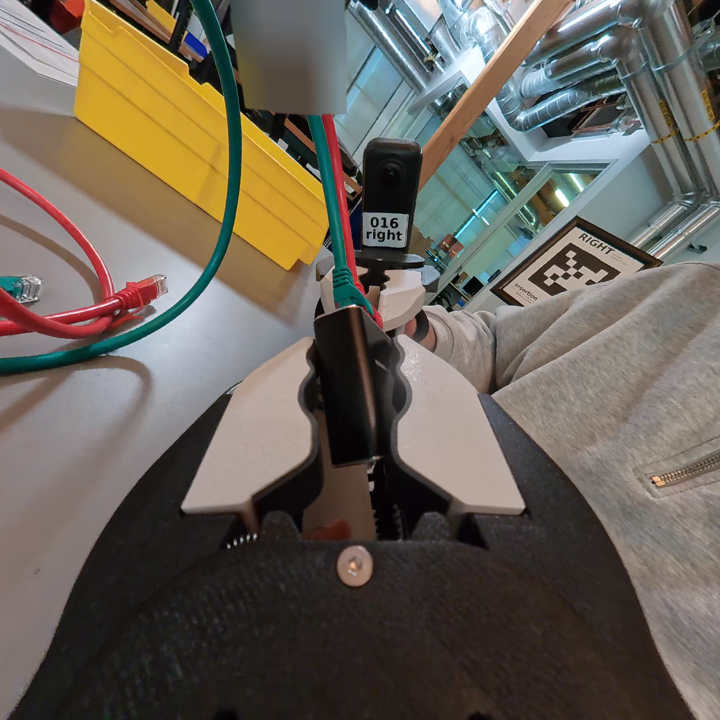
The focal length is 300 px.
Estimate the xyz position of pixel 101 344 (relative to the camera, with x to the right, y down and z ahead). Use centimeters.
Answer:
(-12.9, -0.8, 15.1)

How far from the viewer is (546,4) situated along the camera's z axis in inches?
83.21

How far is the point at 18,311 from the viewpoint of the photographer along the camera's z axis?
0.101 metres

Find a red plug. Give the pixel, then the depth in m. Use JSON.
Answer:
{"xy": [150, 286], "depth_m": 0.184}

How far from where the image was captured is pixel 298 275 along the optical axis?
0.438 m

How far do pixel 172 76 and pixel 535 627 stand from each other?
457 millimetres

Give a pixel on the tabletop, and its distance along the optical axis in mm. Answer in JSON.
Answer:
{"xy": [97, 428], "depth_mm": 131}

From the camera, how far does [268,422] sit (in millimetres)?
83

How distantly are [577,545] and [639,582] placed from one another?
0.244 meters

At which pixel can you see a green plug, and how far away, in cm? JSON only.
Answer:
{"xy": [21, 286], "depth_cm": 14.1}

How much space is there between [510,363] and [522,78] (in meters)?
4.328

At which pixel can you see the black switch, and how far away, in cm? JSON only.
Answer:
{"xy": [349, 393], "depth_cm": 11.2}

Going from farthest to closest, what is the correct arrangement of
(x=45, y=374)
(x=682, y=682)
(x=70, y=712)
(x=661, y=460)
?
(x=661, y=460)
(x=682, y=682)
(x=45, y=374)
(x=70, y=712)

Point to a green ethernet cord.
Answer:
[229,187]

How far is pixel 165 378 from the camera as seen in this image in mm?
171

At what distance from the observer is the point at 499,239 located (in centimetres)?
422.8

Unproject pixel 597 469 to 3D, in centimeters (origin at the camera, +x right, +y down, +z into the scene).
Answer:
(19.9, 9.2, 25.3)

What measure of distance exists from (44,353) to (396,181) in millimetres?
243

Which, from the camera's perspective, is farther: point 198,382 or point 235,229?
point 235,229

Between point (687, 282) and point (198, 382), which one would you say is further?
point (687, 282)

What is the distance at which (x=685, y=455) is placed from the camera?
0.739ft

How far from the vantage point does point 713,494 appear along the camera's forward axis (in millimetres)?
205
